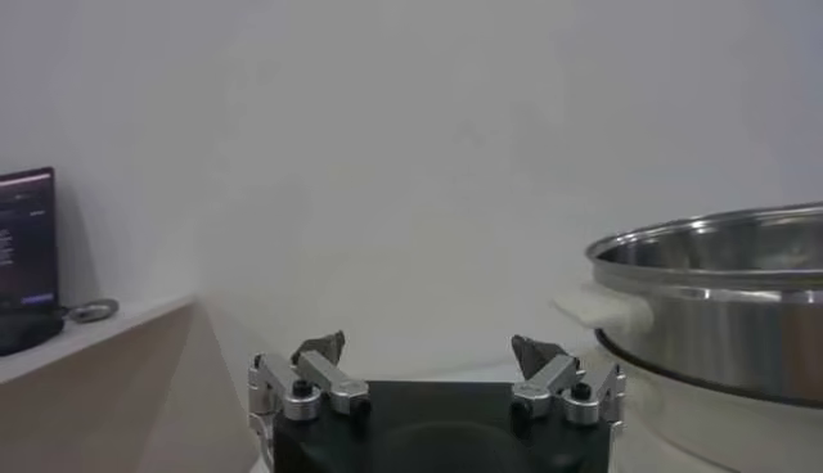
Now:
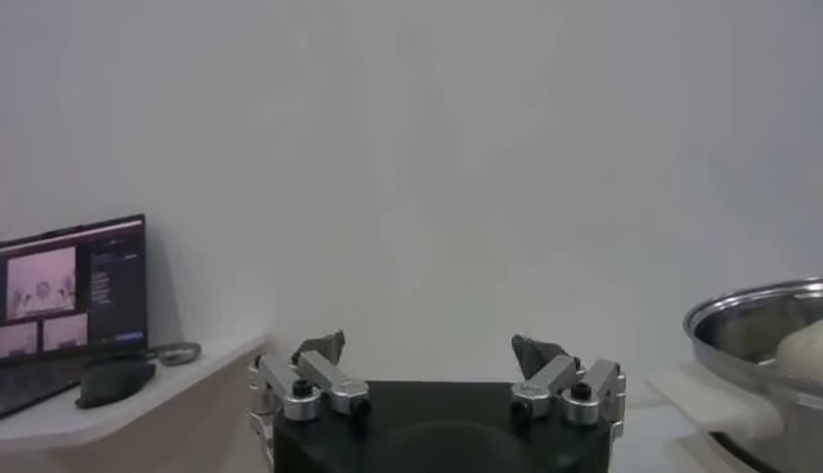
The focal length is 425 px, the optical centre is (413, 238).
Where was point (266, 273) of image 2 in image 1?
[193, 230]
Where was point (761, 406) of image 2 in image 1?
[636, 304]
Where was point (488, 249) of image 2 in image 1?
[419, 205]
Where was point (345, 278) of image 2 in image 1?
[276, 235]
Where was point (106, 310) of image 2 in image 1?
[9, 271]
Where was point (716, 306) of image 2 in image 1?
[618, 241]
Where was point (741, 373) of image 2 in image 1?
[625, 279]
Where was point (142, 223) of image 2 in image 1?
[50, 176]
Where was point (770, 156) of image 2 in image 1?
[676, 118]
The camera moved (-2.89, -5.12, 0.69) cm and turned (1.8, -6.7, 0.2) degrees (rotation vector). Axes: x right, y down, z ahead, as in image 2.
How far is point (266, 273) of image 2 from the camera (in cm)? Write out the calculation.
Same point in image 1: (193, 230)
Lens distortion: small
With the camera's turn undone = (193, 230) rotated by (-1.8, 6.7, -0.2) degrees = (253, 244)
Shift in y = 244 - 273 = -29 px
Pixels from centre = 244 - 238 = 6 px
Depth = (focal length * move down - pixels from centre * move ahead) / shift = (425 * (-5.12) - 6 * 0.69) / (-29) = (-2176 - 4.14) / (-29) = -2180.14 / (-29) = 75.2 cm
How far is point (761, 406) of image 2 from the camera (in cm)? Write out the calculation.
Same point in image 1: (636, 304)
Lens distortion: small
With the camera's turn undone = (636, 304) rotated by (-1.8, 6.7, -0.2) degrees = (706, 322)
Shift in y = 322 - 406 = -84 px
Pixels from centre = 322 - 238 = 84 px
Depth = (focal length * move down - pixels from centre * move ahead) / shift = (425 * (-5.12) - 84 * 0.69) / (-84) = (-2176 - 57.96) / (-84) = -2233.96 / (-84) = 26.6 cm
